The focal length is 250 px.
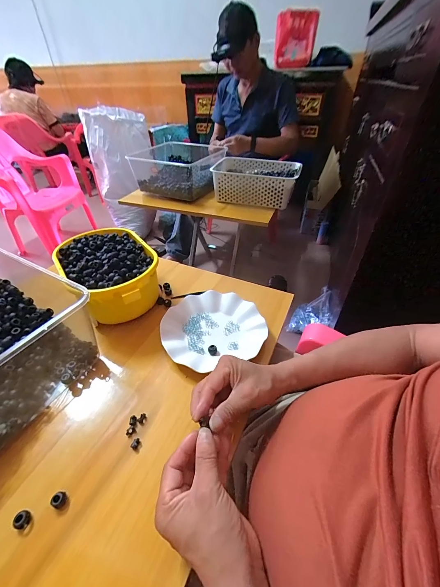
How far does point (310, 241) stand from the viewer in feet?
5.743

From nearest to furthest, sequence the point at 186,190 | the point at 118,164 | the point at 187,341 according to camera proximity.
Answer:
the point at 187,341 → the point at 186,190 → the point at 118,164

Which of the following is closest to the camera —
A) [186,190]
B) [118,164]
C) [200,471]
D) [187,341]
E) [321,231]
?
[200,471]

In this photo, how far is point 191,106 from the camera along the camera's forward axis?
1706 millimetres

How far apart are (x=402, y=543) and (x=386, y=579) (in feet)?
0.081

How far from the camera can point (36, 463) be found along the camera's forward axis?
327 mm

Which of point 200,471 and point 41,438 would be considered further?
point 41,438

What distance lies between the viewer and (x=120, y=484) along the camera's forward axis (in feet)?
1.002

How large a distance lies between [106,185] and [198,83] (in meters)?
0.823

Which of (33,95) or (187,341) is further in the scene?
(33,95)

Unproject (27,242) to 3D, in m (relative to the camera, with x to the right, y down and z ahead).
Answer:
(-1.243, -0.328, 1.641)

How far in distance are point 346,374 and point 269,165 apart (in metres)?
0.907

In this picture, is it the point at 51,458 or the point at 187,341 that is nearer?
the point at 51,458

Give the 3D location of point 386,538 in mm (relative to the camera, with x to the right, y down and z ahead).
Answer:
(120, 176, 183)

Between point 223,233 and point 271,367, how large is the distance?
5.343 ft

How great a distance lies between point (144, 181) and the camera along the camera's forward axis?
1.009 metres

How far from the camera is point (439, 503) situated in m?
0.181

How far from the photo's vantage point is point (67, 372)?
0.391 m

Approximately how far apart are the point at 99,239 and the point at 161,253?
104.5 centimetres

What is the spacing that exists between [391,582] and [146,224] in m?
1.799

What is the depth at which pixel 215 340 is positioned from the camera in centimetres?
45.9

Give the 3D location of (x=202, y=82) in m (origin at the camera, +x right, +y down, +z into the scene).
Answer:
(-0.101, -1.217, 1.463)

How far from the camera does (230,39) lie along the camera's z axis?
1088 millimetres
